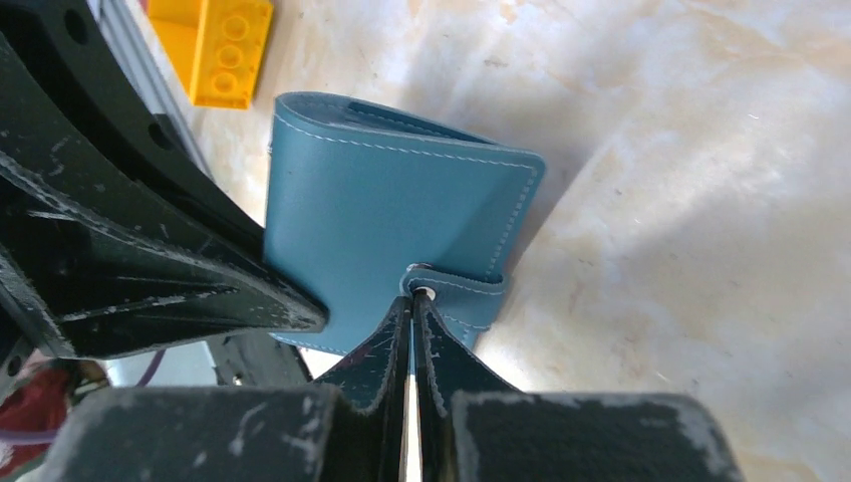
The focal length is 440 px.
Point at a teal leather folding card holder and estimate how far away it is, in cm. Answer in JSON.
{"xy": [399, 195], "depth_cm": 12.6}
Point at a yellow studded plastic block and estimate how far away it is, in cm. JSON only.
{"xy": [211, 30], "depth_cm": 21.7}
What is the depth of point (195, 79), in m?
0.23
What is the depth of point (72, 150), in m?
0.10
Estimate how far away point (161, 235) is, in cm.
12.0
